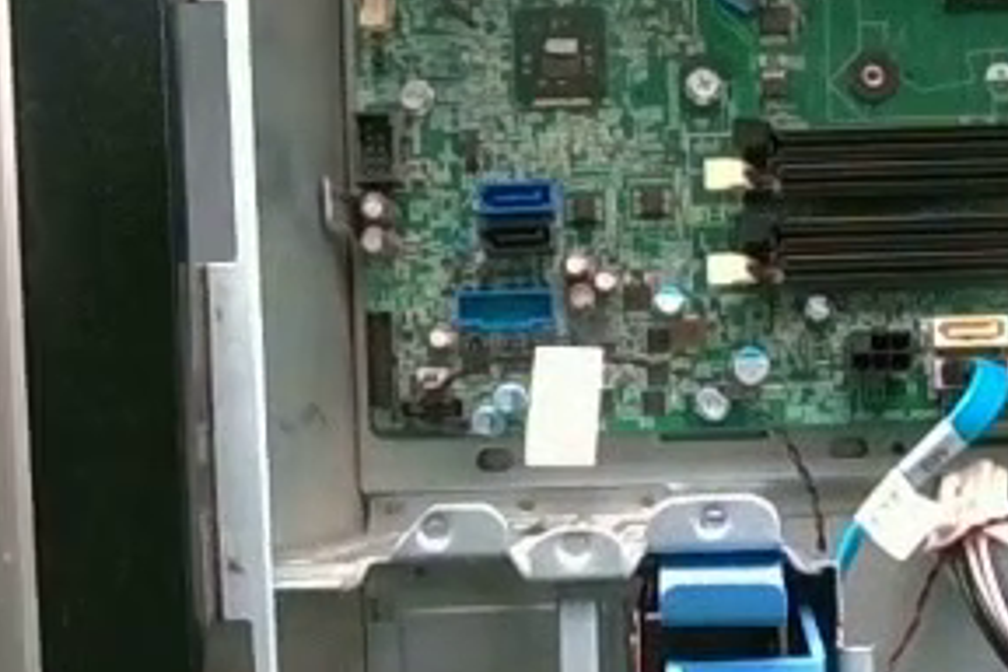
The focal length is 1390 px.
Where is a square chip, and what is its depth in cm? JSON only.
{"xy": [554, 40], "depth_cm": 31.4}
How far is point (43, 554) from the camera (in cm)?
16.4
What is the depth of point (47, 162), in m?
0.162
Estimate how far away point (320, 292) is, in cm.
29.3
